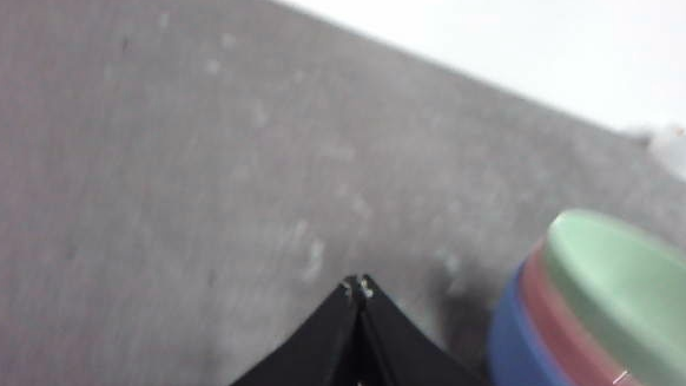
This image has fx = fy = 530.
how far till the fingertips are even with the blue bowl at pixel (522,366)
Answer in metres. 0.11 m
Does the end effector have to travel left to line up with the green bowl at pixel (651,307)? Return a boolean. false
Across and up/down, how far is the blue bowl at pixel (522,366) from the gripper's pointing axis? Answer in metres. right by 0.08 m, down by 0.11 m
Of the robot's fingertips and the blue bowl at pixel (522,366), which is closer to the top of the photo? the robot's fingertips
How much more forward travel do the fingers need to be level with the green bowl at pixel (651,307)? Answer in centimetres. 20 cm
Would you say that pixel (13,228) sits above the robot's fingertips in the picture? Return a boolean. true
